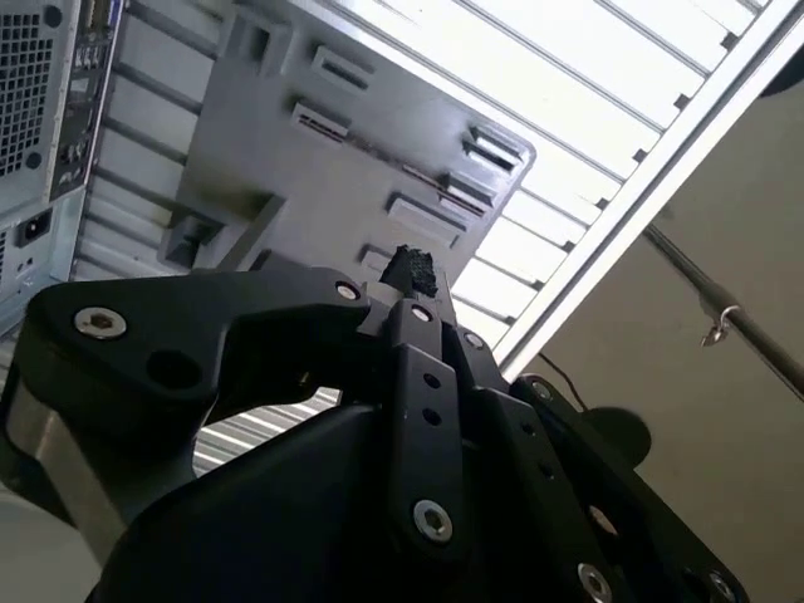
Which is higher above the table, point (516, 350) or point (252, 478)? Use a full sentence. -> The one that's higher is point (252, 478).
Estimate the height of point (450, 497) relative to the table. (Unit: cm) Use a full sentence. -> Relative to the table, the height of point (450, 497) is 30.7 cm.
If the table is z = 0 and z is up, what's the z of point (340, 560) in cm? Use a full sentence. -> Relative to the table, the height of point (340, 560) is 31.7 cm.
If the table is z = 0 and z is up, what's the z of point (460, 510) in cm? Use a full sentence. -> Point (460, 510) is 30.9 cm above the table.
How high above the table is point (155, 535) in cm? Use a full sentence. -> Measured up from the table, point (155, 535) is at 32.1 cm.
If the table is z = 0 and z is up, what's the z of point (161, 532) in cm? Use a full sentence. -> Relative to the table, the height of point (161, 532) is 32.0 cm.
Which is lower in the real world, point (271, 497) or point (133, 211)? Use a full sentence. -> The one that's lower is point (133, 211).
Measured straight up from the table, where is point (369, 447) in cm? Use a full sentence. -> Point (369, 447) is 29.5 cm above the table.
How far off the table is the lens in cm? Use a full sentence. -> The lens's height over the table is 35.2 cm.
